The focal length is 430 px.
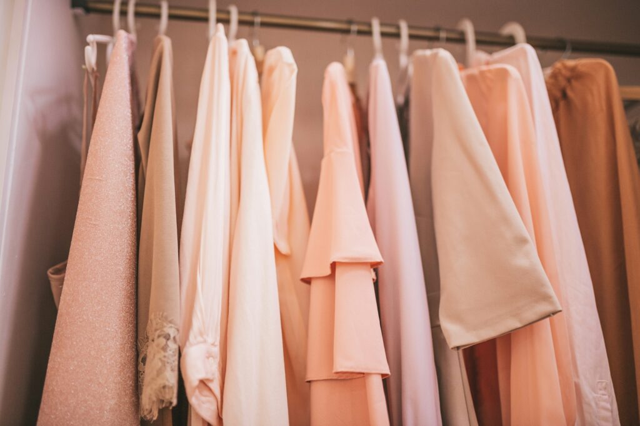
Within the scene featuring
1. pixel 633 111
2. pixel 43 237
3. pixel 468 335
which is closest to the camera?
pixel 468 335

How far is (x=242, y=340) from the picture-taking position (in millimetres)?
571

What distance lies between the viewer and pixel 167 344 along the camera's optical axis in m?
0.53

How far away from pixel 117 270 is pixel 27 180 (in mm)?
226

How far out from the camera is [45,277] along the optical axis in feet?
2.29

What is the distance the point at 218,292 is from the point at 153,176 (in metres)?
0.19

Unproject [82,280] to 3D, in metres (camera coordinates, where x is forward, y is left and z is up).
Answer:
(0.55, 0.30, -0.09)

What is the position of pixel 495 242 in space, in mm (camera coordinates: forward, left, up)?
(602, -244, -41)

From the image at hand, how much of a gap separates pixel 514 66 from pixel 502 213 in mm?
336

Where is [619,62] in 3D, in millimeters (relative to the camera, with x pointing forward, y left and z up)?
(1184, -818, 410)

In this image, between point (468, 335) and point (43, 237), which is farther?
point (43, 237)

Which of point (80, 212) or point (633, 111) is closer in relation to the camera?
point (80, 212)

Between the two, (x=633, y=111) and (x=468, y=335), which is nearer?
(x=468, y=335)

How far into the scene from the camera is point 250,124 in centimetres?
69

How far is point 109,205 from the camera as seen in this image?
0.59 meters

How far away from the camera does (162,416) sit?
57 centimetres

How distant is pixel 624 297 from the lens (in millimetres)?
709

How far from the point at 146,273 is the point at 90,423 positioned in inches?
7.4

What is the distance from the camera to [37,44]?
0.69 meters

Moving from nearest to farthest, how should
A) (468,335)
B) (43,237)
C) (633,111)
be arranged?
(468,335)
(43,237)
(633,111)

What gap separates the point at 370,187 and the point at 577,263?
1.10 ft

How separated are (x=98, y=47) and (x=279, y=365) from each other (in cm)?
86

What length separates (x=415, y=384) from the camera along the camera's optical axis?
1.94 ft
